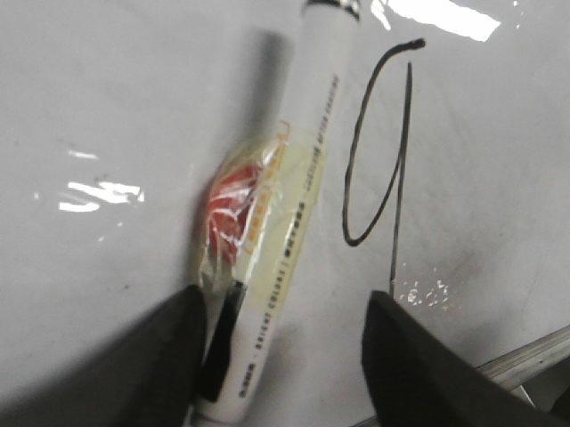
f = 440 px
### Along the viewing direction, how far away is the marker at [277, 231]?
a: 159 millimeters b: 108 millimeters c: 233 millimeters
b

### Along the viewing direction, how far away is the spot at [407, 180]?
a: 189 millimeters b: 360 millimeters
a

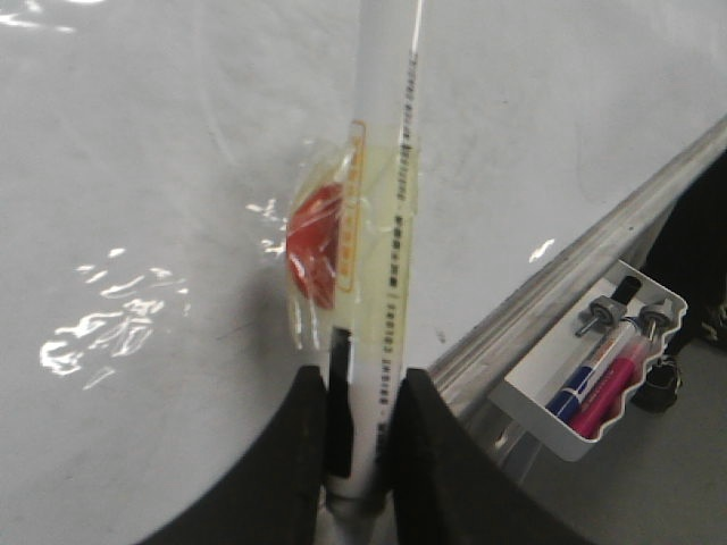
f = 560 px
### Along the viewing direction, how far away is the spot at [273, 32]?
a: 115 millimeters b: 250 millimeters c: 368 millimeters d: 169 millimeters
d

### Along the viewing direction, how far away is the spot at [644, 219]?
a: 293 millimeters b: 193 millimeters
a

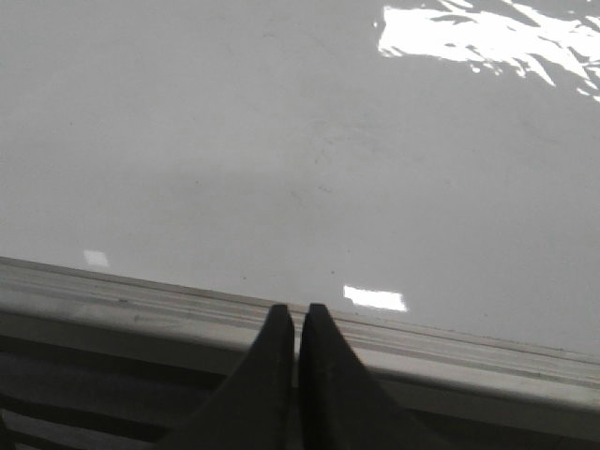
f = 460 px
### Along the viewing direction, how far away is the whiteboard at [282, 141]?
a: 44 millimeters b: 21 millimeters c: 194 millimeters d: 93 millimeters
c

### Along the viewing direction, how far away is the spot at [455, 311]?
a: 184 millimeters b: 92 millimeters
a

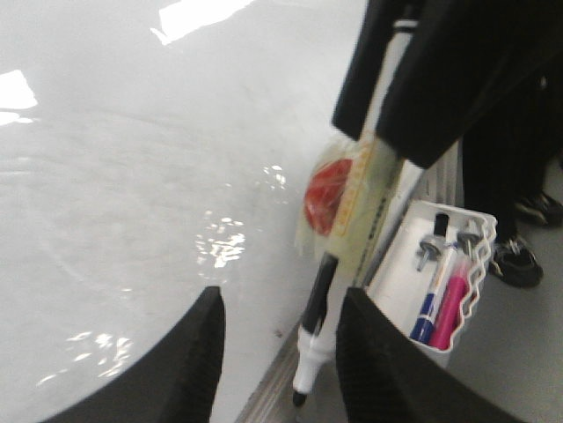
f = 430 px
### Along the viewing direction, how far away is the white holder at [453, 338]?
a: 207 millimeters b: 375 millimeters
b

### Along the viewing direction, how far away is the marker at [312, 353]?
a: 639 millimeters b: 163 millimeters c: 257 millimeters d: 405 millimeters
b

